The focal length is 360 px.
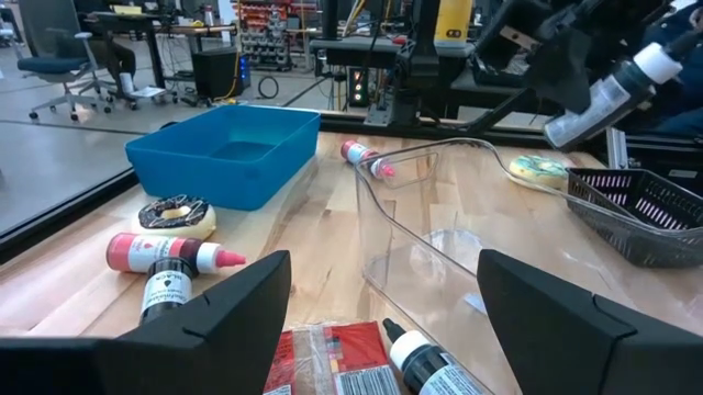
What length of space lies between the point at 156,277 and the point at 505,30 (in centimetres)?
36.9

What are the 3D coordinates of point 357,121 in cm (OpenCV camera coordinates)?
(0.6, -17.1, 76.5)

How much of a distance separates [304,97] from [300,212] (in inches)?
172.70

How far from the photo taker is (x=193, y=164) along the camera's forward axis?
418 mm

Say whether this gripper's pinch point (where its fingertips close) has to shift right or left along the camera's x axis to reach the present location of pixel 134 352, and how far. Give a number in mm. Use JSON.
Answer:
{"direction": "left", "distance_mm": 36}

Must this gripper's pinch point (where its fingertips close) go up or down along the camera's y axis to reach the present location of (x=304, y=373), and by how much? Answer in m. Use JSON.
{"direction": "down", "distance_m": 0.092}

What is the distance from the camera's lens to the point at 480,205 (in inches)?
18.77

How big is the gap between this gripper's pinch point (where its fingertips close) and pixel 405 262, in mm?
258

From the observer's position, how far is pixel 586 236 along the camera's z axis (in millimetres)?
414

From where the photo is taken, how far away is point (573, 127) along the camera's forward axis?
294mm

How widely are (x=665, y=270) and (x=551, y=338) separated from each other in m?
0.401

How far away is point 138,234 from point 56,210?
0.148m

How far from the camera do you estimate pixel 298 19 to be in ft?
16.350

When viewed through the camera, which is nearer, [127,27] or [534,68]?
[534,68]

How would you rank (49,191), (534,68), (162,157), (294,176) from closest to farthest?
(534,68)
(162,157)
(294,176)
(49,191)

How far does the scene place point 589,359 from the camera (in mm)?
64

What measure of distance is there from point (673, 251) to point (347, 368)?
0.345m

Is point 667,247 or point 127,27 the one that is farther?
point 127,27

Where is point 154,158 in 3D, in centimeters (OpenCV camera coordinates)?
(-24.3, -5.1, 42.9)

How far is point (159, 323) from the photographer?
6.2 centimetres

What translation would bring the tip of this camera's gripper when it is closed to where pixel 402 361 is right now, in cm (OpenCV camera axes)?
(2.1, 8.5, 12.1)

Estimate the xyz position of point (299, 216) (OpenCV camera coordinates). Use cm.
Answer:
(-6.7, 1.9, 43.4)

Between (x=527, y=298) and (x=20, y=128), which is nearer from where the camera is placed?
(x=527, y=298)

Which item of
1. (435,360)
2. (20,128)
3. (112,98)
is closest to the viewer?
(435,360)

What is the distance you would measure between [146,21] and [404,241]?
177.35 inches

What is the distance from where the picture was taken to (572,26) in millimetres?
317

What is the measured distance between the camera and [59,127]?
3395 mm
